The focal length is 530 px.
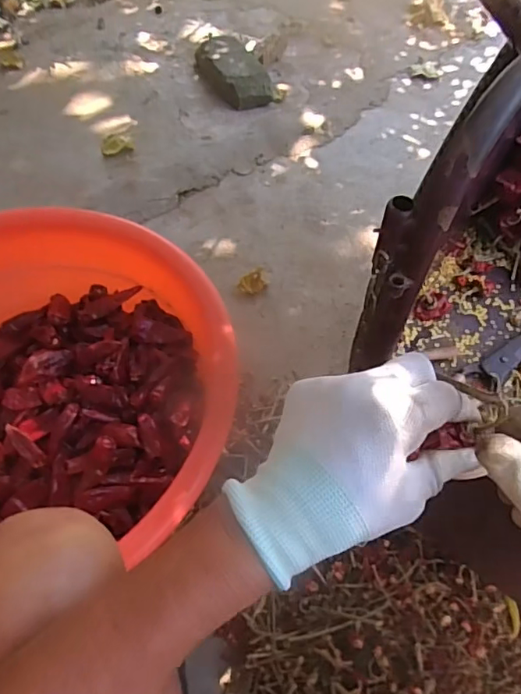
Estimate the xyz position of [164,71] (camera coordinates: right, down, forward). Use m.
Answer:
(-0.234, -0.668, 1.277)

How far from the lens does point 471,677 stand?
593 mm

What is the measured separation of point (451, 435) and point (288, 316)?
2.257 feet

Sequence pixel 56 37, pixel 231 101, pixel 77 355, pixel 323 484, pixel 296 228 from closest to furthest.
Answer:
pixel 323 484, pixel 77 355, pixel 296 228, pixel 231 101, pixel 56 37

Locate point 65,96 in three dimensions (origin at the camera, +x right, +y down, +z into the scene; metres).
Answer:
(-0.447, -0.576, 1.210)

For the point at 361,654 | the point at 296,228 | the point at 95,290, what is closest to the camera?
the point at 361,654

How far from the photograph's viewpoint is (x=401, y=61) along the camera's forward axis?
139.5 cm

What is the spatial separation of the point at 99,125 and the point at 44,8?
547mm

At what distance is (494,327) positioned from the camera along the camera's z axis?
1.533ft

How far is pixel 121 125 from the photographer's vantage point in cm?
115.2

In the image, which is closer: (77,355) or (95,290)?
(77,355)

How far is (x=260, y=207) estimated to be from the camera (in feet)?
3.62

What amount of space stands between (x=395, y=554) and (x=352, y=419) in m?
0.49

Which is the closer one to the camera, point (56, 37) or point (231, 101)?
point (231, 101)

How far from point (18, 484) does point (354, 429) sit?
58.7cm

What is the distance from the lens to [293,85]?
132.0cm

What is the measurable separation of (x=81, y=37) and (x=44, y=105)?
29.5 cm

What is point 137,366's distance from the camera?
744 mm

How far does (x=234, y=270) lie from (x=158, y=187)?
251mm

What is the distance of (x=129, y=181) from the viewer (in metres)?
1.09

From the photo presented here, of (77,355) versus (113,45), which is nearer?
(77,355)

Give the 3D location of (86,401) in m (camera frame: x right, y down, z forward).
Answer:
(-0.237, 0.075, 0.719)

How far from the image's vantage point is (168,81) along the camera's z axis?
125.5cm
